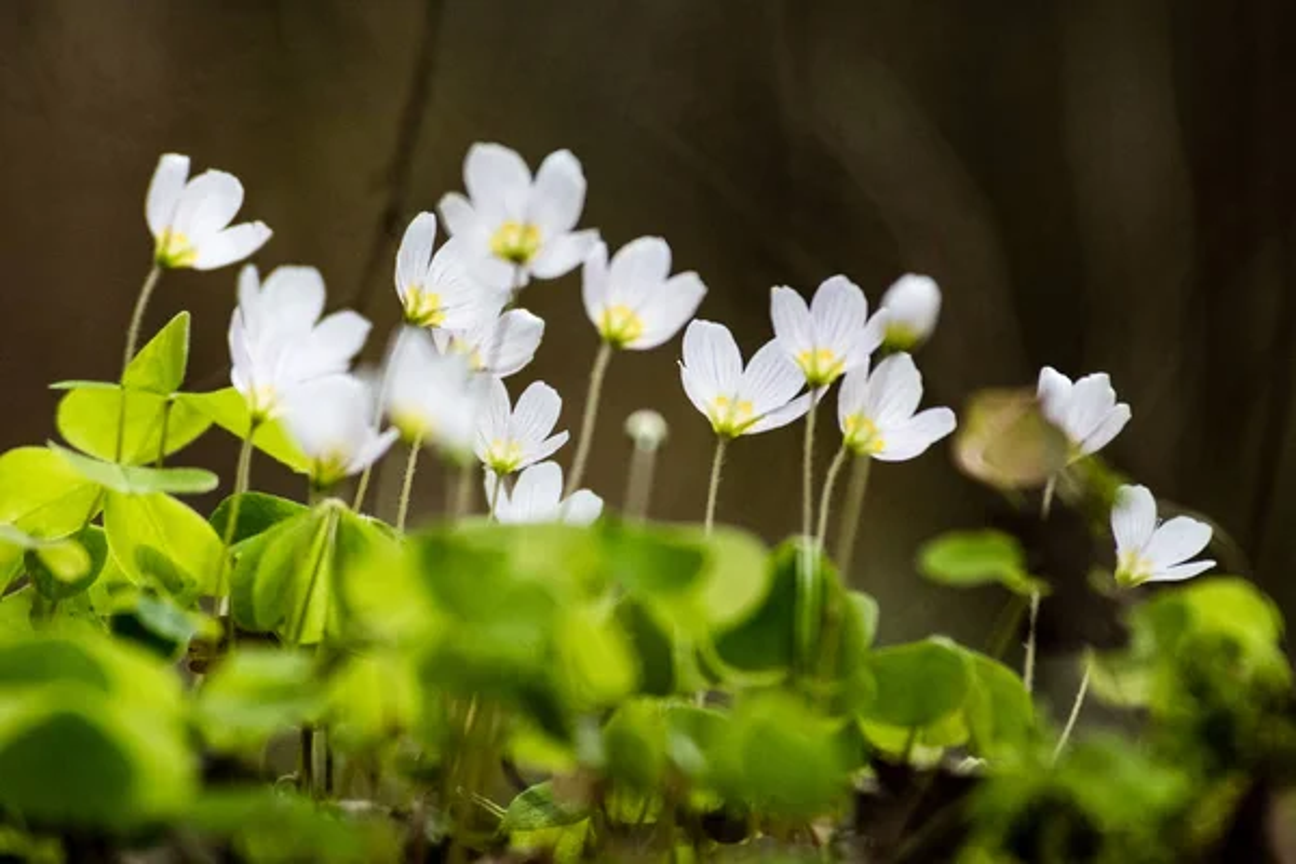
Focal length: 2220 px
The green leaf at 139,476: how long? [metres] 0.023
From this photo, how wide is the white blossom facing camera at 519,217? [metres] 0.019
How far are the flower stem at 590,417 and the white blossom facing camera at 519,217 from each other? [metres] 0.027
